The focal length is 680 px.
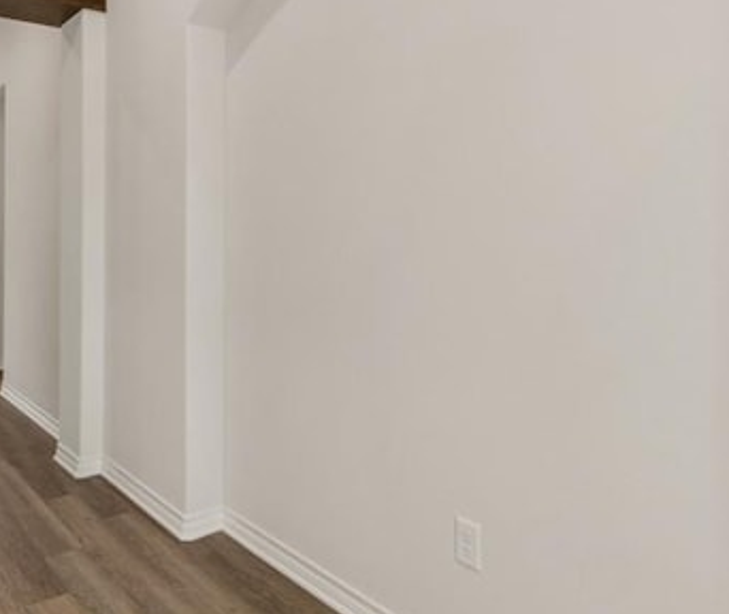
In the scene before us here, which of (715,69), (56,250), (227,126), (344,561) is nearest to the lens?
(715,69)

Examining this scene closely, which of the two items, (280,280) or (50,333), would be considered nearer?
(280,280)

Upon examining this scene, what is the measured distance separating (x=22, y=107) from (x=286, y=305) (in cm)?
335

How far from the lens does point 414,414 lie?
6.89 feet

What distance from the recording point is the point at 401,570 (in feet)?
7.08

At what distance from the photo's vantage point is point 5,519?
285 cm

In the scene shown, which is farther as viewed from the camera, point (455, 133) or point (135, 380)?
point (135, 380)

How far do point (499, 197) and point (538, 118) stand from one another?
8.5 inches

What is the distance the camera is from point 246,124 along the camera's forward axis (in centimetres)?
270

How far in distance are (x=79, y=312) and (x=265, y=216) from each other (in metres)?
1.39

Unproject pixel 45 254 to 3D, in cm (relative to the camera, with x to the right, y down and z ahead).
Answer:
(-218, -36, 437)

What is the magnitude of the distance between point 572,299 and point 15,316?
436cm

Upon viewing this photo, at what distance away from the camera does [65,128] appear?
3543 mm

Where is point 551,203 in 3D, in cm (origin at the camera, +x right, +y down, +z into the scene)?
(44, -26, 175)

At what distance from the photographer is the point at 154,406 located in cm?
302

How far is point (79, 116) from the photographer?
338 cm

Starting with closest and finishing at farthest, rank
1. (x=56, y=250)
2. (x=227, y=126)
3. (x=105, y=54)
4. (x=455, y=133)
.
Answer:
(x=455, y=133) → (x=227, y=126) → (x=105, y=54) → (x=56, y=250)

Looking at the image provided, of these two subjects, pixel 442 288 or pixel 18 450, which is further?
pixel 18 450

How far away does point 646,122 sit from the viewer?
62.5 inches

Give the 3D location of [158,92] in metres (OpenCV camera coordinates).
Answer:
(-0.92, -0.95, 2.90)

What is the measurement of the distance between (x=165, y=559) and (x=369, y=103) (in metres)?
1.88

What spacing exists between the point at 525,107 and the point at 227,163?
1.42 m

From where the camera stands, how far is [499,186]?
1845 mm
